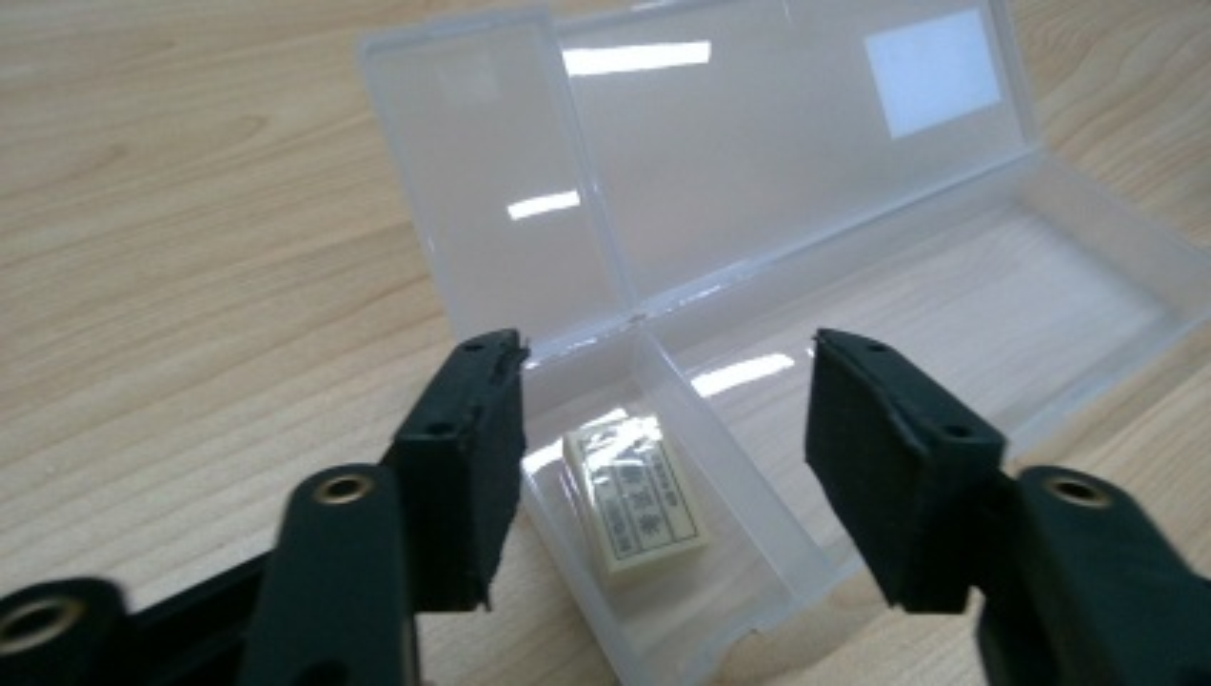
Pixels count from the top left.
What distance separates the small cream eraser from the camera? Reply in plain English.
Close to 139 millimetres.
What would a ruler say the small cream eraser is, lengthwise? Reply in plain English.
My estimate is 35 millimetres.
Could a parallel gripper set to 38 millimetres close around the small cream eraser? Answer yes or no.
yes
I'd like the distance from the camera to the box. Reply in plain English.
Estimated at 163 millimetres.
